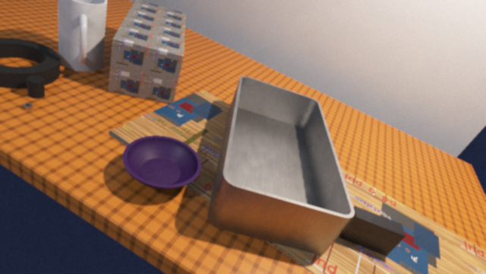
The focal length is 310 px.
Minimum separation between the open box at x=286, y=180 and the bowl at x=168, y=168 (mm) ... 22
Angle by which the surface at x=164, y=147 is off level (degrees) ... 46
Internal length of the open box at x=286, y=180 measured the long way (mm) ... 279
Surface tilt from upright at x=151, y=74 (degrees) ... 0
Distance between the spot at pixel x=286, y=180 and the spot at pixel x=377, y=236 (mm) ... 137
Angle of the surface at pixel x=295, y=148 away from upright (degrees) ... 90
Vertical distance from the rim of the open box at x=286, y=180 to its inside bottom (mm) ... 63
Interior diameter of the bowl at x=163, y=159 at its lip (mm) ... 84
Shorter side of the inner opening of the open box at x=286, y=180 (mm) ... 143
